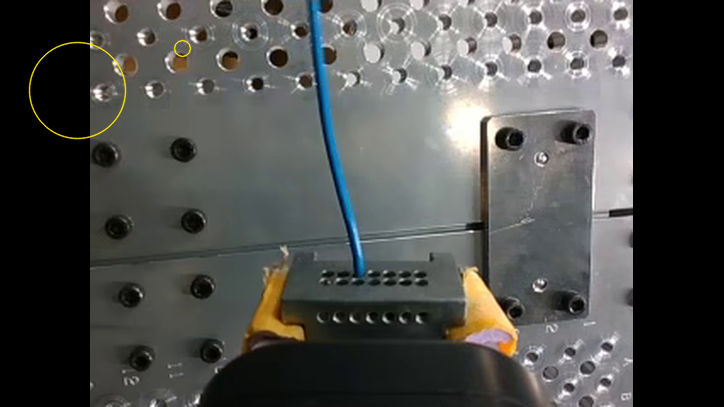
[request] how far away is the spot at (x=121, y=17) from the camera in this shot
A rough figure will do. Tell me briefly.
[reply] About 20 centimetres.
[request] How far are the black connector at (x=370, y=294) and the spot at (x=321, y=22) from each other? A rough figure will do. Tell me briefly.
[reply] Best guess: 14 centimetres.
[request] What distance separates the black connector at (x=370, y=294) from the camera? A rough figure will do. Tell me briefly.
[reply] 11 centimetres.
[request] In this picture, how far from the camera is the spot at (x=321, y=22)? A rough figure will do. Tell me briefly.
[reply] Around 21 centimetres.
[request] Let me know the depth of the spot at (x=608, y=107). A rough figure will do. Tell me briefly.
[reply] Roughly 23 centimetres from the viewpoint.
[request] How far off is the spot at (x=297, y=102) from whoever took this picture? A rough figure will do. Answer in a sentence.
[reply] It's about 22 centimetres away.
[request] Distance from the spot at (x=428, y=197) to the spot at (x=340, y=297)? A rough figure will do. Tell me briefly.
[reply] About 13 centimetres apart.
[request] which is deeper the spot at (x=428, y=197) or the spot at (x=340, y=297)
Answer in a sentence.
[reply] The spot at (x=428, y=197) sits farther back.
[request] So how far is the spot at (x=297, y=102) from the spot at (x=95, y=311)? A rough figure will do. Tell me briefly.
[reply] Best guess: 13 centimetres.
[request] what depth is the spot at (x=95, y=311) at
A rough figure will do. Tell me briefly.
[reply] Estimated at 22 centimetres.
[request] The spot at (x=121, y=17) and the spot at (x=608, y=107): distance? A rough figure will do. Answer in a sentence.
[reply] I'd say 21 centimetres.
